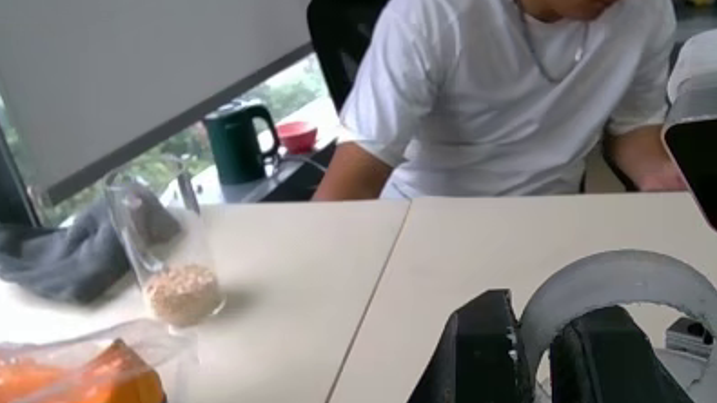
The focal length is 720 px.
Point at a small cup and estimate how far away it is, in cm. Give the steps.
Pixel: (155, 209)
Endpoints: (128, 254), (204, 230)
Size in pixels = √((204 - 128)² + (254 - 230)²) = 80 px
Actual size ≈ 6.0 cm
Depth = focal length × actual size / size in pixels = 720 × 6.0 / 80 = 54.0 cm
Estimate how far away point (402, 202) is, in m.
0.761
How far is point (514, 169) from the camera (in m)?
1.074
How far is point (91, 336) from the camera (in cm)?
43.0
